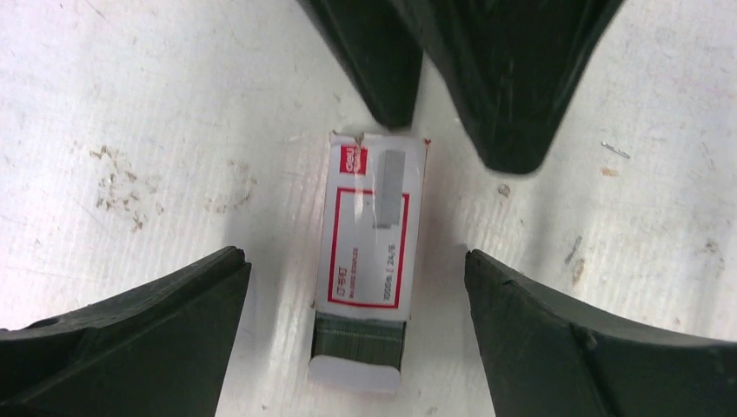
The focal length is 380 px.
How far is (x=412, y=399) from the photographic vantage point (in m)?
0.157

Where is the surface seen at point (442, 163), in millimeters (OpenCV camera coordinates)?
(31, -20, 153)

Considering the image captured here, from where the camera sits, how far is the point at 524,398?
9.2 centimetres

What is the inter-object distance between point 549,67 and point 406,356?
124 mm

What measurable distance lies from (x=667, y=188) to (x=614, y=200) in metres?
0.022

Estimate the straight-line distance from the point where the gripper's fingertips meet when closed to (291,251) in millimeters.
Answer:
27

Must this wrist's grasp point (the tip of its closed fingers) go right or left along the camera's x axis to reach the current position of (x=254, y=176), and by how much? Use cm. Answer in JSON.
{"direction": "left", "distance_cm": 4.1}

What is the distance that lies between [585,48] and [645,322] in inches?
5.27

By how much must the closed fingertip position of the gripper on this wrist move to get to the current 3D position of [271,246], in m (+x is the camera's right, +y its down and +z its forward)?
(-0.034, -0.003, 0.007)

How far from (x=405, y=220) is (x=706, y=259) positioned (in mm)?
127

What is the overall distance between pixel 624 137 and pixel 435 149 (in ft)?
0.252

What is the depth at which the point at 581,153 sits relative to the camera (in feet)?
0.498

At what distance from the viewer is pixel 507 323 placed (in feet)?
0.341

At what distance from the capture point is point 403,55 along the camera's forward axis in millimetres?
135

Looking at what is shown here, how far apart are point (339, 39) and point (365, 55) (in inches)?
0.41

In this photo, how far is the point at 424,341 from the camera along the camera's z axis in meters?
0.156

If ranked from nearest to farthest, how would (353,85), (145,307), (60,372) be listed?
(60,372)
(145,307)
(353,85)

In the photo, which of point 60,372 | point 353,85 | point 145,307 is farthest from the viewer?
point 353,85

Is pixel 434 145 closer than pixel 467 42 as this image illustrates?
No

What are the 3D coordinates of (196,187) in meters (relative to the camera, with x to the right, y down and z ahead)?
(-0.071, -0.011, 0.156)

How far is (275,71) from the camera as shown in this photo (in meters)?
0.154

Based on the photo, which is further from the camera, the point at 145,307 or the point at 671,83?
the point at 671,83

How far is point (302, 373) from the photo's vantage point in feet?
0.519

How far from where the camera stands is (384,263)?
137 millimetres

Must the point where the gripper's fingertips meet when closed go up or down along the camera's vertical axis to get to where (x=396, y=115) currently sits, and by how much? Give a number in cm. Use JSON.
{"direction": "up", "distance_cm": 5.4}

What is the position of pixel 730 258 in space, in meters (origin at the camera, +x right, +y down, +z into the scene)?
(0.149, 0.018, 0.152)

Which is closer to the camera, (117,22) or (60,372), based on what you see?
(60,372)
